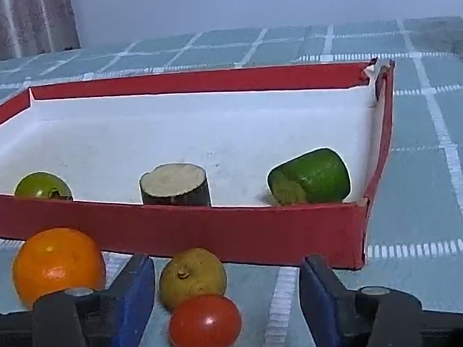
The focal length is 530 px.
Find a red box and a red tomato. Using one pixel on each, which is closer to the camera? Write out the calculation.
Red box: at (94, 133), depth ~ 42.0 cm
Red tomato: at (204, 327), depth ~ 18.7 cm
Compare the depths: 18.7 < 42.0
Closer to the camera: red tomato
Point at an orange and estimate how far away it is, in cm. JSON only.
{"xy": [59, 257], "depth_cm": 21.9}
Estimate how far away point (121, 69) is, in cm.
61.1
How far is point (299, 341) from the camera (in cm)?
19.5
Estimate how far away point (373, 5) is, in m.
1.081
